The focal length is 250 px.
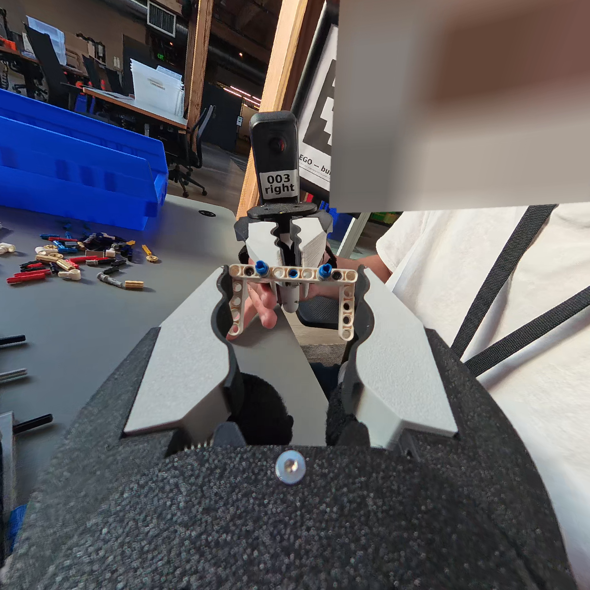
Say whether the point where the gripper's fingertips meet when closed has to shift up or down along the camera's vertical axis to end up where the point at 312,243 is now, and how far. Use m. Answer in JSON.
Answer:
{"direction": "up", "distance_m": 0.022}

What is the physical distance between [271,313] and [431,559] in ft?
0.661

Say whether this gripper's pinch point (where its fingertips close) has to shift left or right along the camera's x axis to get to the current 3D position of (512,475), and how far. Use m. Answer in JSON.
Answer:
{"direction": "right", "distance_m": 0.046}

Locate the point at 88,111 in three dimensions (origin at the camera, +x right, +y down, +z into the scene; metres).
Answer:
(-2.082, -1.850, 2.494)

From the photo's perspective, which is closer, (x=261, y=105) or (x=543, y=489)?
(x=543, y=489)

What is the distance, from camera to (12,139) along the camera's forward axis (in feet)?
0.869

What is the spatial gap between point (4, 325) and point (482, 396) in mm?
286

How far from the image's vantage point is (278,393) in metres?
0.212

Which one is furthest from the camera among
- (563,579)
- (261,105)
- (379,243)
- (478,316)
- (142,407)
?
(261,105)

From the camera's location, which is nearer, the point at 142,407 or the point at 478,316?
the point at 142,407

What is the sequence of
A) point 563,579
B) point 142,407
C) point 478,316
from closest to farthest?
point 563,579, point 142,407, point 478,316

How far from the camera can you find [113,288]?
0.819ft

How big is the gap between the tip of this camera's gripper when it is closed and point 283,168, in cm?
14.9

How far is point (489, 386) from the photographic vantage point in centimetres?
22.4

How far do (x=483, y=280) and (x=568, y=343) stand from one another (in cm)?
8.2

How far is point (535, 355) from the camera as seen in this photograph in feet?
0.659

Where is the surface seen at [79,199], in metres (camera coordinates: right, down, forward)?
(-0.278, -0.123, 0.319)

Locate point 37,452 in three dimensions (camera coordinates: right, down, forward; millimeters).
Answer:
(-136, 83, 130)

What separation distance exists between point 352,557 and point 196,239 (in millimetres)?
425

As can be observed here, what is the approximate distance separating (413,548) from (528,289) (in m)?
0.255

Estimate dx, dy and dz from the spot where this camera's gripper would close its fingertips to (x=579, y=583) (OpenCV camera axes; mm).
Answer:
(180, 197, 4)

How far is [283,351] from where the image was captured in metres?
0.257

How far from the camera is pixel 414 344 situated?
0.277ft

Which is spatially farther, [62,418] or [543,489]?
[62,418]

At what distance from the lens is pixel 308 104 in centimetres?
53.2

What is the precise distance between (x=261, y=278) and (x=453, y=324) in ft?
0.757

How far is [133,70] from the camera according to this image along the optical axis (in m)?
2.950
